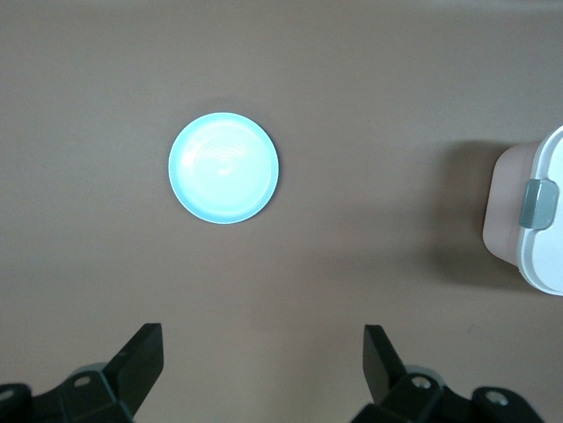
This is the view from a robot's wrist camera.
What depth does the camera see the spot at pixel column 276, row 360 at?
roughly 63.0 cm
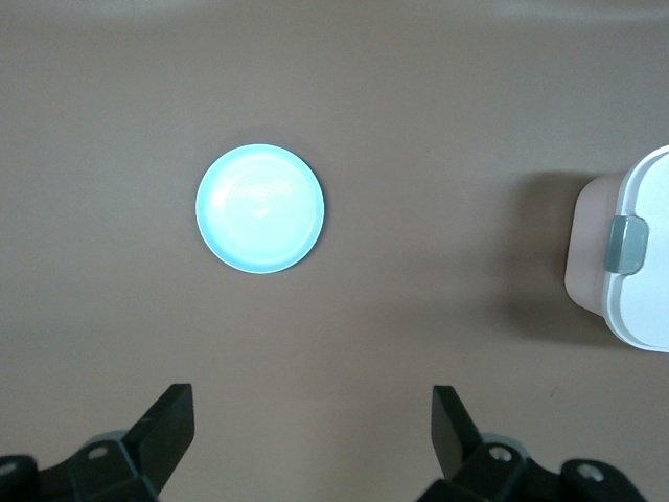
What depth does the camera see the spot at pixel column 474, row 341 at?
roughly 62.1 cm
